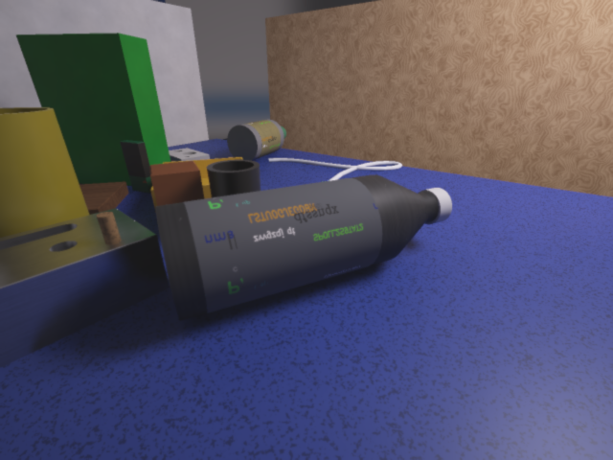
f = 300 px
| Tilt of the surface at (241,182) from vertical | 1° |
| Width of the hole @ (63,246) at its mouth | 13mm |
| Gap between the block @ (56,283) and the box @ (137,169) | 164mm |
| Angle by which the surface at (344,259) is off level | 80° |
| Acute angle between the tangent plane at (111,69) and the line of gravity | 0° |
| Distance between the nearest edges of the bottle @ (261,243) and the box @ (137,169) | 220mm |
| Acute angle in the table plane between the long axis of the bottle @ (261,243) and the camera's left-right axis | 26° |
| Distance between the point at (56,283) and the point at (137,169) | 260mm |
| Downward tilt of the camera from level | 26° |
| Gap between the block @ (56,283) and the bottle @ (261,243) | 4mm |
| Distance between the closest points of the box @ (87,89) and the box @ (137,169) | 9mm |
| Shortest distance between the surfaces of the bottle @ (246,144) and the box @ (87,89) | 120mm |
